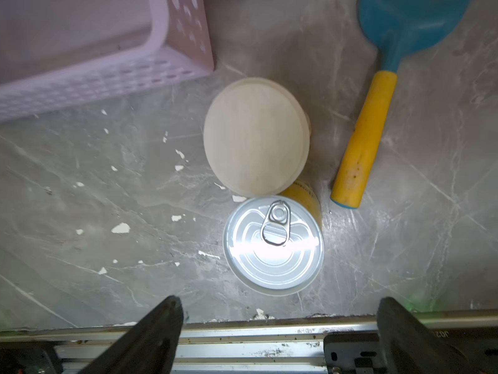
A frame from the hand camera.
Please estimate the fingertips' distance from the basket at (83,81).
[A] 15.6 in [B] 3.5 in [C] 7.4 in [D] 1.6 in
[C] 7.4 in
